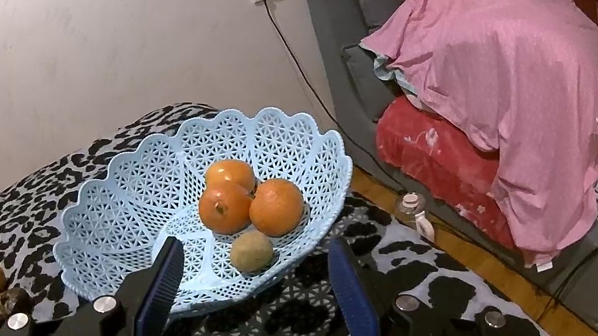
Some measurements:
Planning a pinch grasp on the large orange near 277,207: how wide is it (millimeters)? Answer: 33
